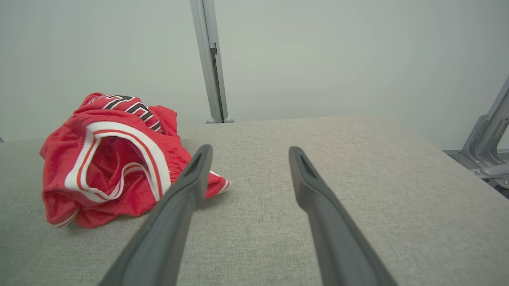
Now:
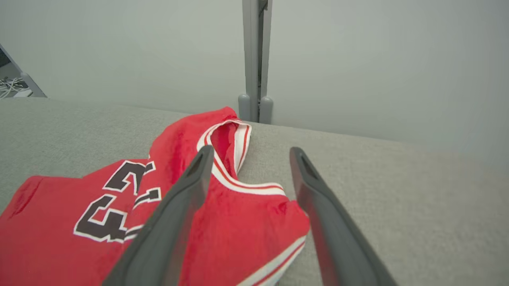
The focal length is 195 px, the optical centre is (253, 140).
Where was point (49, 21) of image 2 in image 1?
[42, 81]
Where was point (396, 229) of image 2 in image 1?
[325, 143]
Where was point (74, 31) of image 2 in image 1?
[66, 86]
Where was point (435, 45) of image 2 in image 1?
[338, 55]
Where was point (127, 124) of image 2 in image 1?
hidden
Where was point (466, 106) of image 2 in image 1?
[377, 92]
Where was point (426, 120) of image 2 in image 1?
[355, 109]
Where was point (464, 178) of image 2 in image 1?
[369, 119]
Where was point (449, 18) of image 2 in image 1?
[340, 36]
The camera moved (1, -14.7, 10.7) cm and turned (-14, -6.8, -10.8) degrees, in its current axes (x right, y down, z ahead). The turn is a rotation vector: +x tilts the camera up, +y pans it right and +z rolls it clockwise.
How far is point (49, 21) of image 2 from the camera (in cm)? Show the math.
Match in image 1: (42, 81)
Lens distortion: too large to triangulate
Depth by eye ~ 55.7 cm
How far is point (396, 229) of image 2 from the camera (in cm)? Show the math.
Match in image 1: (325, 143)
Lens distortion: small
Without the rotation = (325, 143) rotated by (14, 6.8, 10.8) degrees = (357, 111)
Shift in y = 111 - 229 = -118 px
Pixels from centre = 111 - 140 = -29 px
Depth = (focal length * move down - pixels from centre * move ahead) / shift = (195 * (-14.7) - (-29) * 10.7) / (-118) = (-2866.5 - (-310.3)) / (-118) = -2556.2 / (-118) = 21.7 cm
